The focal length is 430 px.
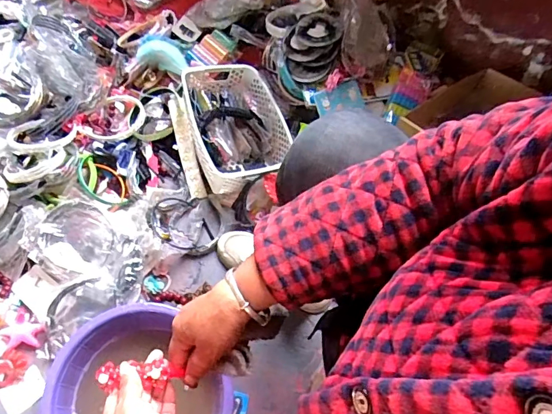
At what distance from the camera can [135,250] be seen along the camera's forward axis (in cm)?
81.5

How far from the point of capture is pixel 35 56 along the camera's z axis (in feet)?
2.99

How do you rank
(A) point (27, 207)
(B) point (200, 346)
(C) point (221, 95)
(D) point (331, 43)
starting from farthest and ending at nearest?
1. (C) point (221, 95)
2. (D) point (331, 43)
3. (A) point (27, 207)
4. (B) point (200, 346)

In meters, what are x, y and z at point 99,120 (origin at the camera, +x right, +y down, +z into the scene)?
(-0.414, -0.202, 0.973)

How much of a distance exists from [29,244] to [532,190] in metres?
0.82

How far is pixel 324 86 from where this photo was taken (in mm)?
948

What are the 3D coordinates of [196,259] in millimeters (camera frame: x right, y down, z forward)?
(-166, 109, 880)

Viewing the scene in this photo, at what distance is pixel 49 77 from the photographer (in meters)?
0.95

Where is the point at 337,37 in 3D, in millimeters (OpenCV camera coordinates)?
(123, -352, 930)

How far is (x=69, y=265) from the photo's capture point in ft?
2.58

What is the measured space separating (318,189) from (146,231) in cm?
51.2

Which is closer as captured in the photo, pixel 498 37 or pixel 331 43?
pixel 331 43

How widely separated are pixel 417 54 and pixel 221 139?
0.52m

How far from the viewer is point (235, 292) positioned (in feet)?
1.33

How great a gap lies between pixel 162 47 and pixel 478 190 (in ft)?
2.88

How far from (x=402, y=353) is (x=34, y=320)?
0.75 metres

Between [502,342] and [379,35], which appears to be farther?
[379,35]

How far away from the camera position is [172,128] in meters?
0.92

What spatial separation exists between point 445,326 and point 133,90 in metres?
0.93

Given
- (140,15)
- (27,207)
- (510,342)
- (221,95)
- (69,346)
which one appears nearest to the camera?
(510,342)

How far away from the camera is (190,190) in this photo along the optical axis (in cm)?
96.0

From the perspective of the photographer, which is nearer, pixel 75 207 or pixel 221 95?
pixel 75 207

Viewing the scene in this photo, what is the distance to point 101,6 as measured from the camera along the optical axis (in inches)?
49.26
